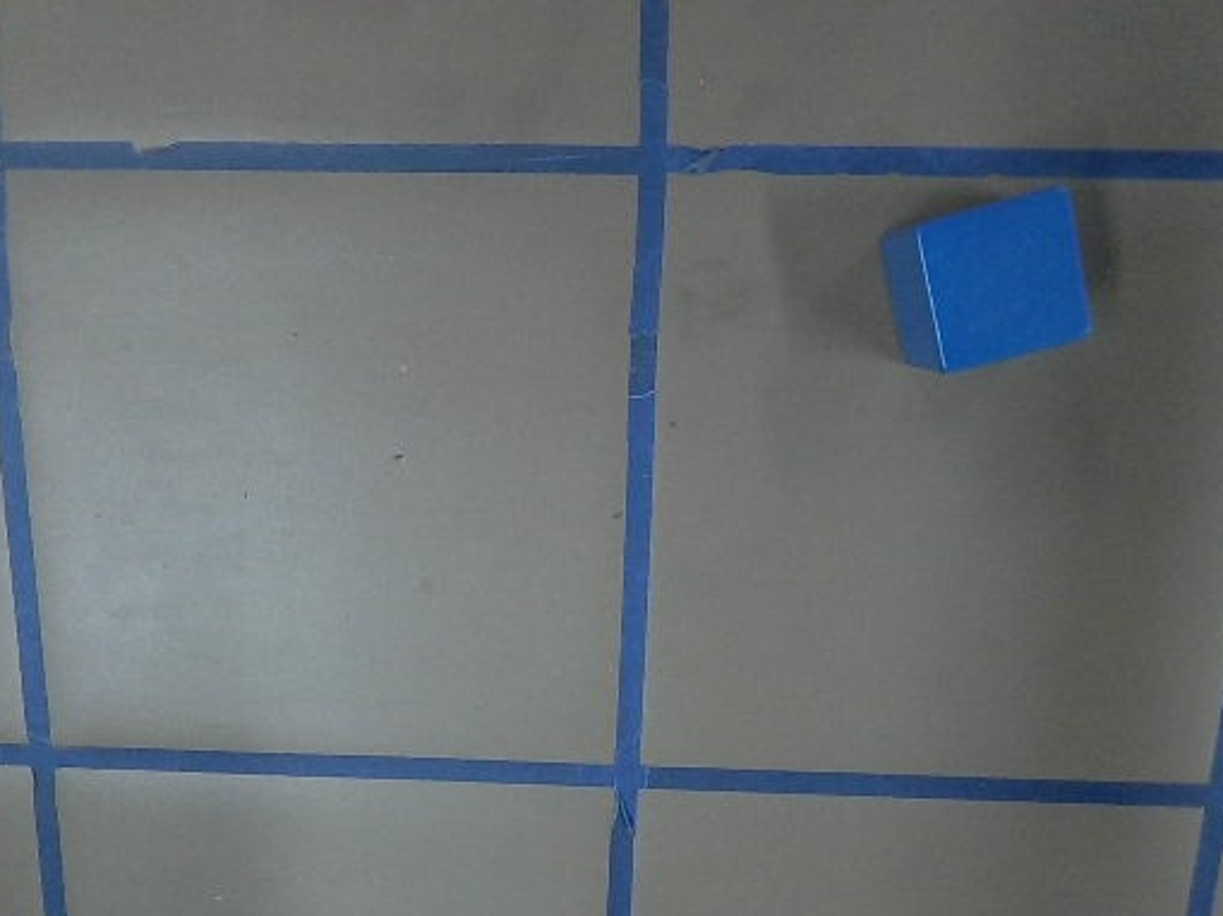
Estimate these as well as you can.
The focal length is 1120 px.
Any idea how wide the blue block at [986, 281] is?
roughly 2.5 in
